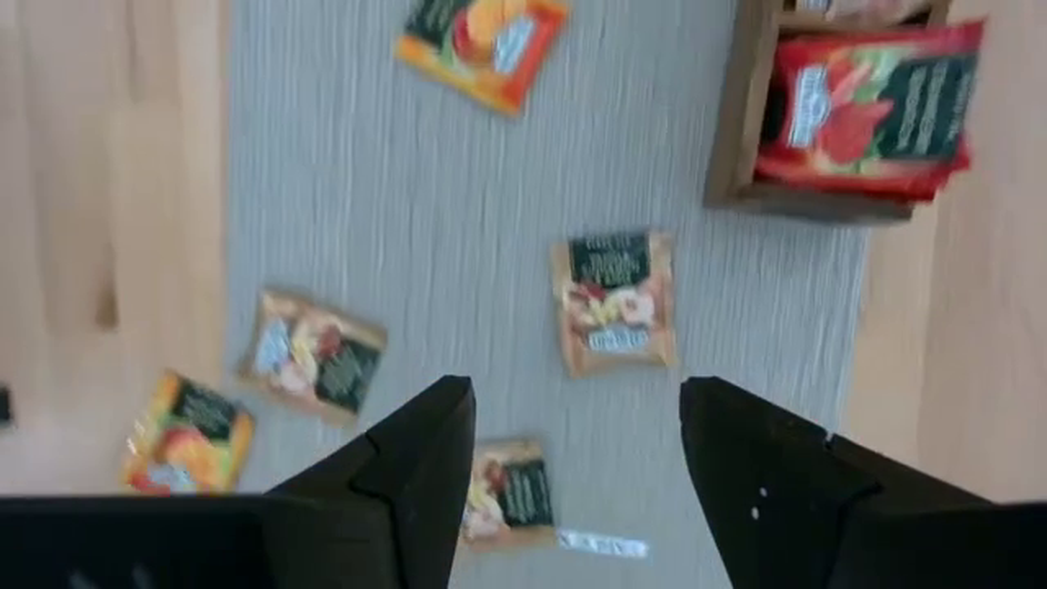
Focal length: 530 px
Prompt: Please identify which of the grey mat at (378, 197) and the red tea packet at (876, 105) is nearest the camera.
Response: The red tea packet

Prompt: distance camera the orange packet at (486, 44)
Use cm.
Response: 29.3 centimetres

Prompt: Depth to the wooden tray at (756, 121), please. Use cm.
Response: 24.1 centimetres

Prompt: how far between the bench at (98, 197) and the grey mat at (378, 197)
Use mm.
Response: 171 millimetres

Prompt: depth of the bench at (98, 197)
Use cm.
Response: 31.5 centimetres

